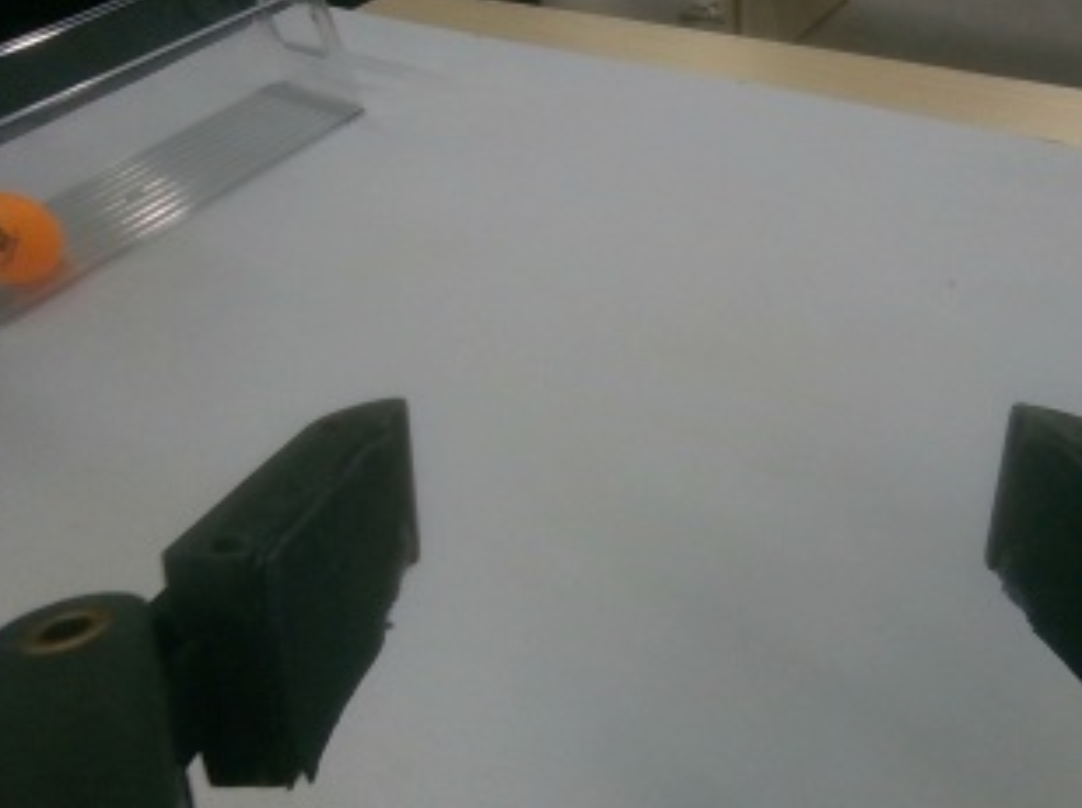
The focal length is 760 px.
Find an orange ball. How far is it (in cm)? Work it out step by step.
Position in the image: (1, 222)
Edges: (5, 194), (5, 281)
Size in the image = 281 - 194 = 87 px
Actual size: about 3.9 cm
Distance from the camera = focal length * actual size / size in the image = 760 * 3.9 / 87 = 34.1 cm
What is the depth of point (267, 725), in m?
0.06
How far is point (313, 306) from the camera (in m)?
0.32
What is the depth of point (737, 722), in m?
0.18
